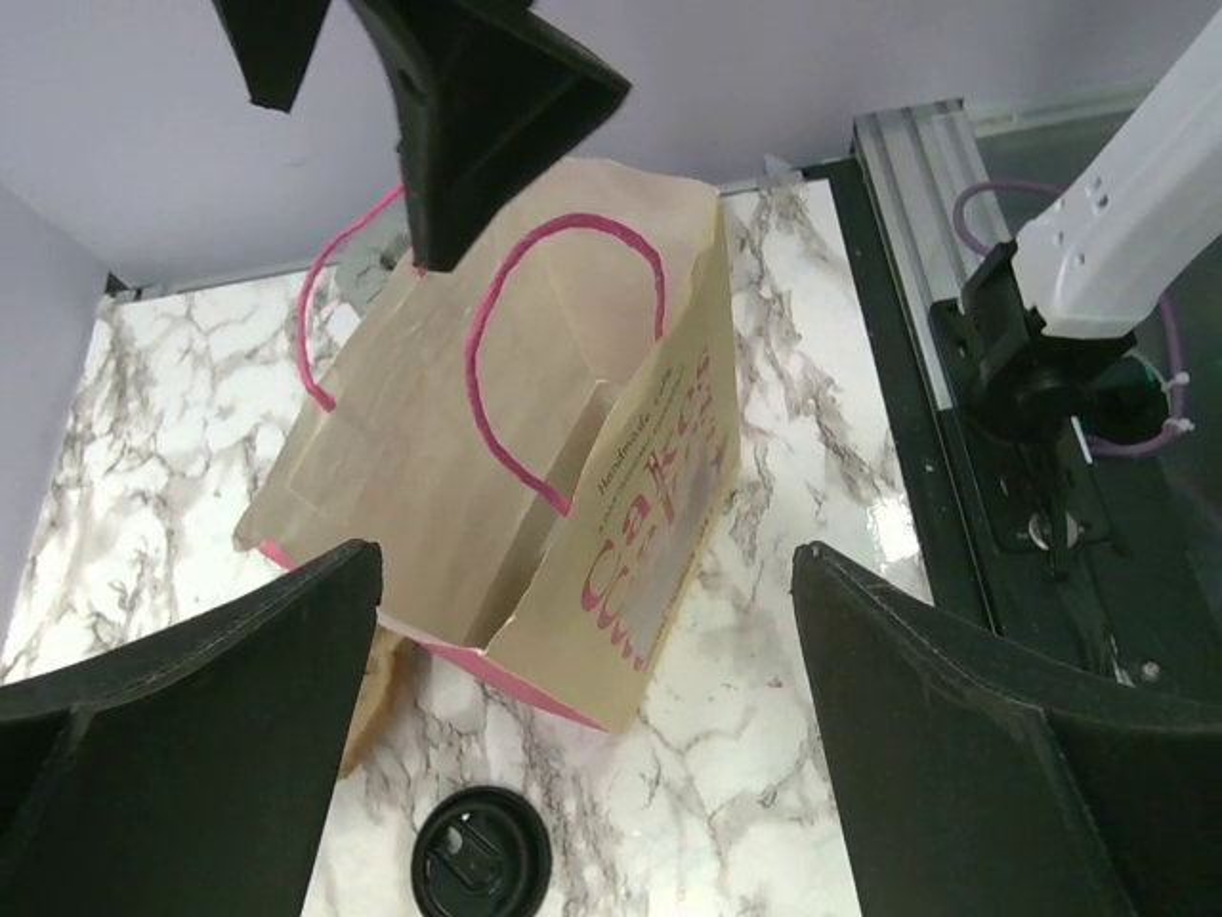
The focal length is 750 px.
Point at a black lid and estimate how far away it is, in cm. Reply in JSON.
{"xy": [482, 858], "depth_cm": 45.4}
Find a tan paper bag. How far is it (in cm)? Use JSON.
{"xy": [510, 381], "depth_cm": 43.9}
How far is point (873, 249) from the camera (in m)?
0.621
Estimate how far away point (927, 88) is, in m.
0.635
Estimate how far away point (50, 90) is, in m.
0.584
